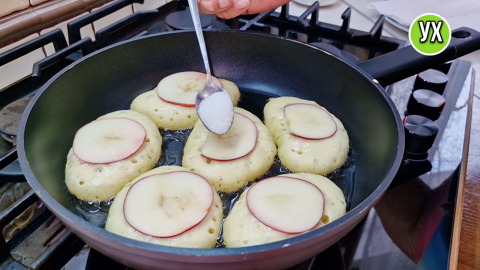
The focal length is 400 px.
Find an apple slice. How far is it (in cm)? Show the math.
Location: (167, 203)
Endpoints: (123, 213), (212, 192)
Apparent size = sqrt((212 - 123)**2 + (213 - 192)**2) = 91 px
True size ~ 7.2 cm
Distance from the camera = focal length * true size / apparent size = 400 * 7.2 / 91 = 31.6 cm
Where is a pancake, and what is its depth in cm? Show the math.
Location: (263, 234)
Endpoints: (223, 235), (342, 193)
Apparent size = sqrt((342 - 223)**2 + (235 - 193)**2) = 126 px
True size ~ 9.9 cm
Distance from the camera = focal length * true size / apparent size = 400 * 9.9 / 126 = 31.4 cm
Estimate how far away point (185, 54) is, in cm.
45.9
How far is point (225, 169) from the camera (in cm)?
35.9
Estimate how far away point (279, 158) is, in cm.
39.4
